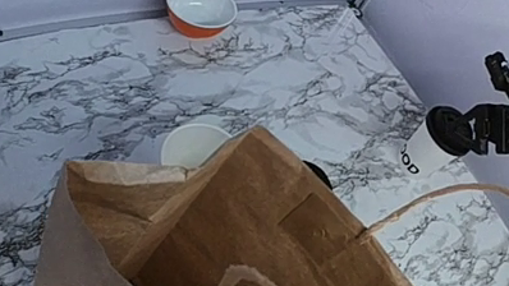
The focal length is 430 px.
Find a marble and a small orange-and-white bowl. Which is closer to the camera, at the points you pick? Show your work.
Marble: pixel (35, 104), depth ≈ 50.3 cm
Small orange-and-white bowl: pixel (202, 8), depth ≈ 70.1 cm
Comparison: 50.3 < 70.1
Answer: marble
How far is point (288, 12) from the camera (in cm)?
83.6
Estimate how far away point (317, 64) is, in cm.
77.6
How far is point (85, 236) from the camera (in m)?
0.158
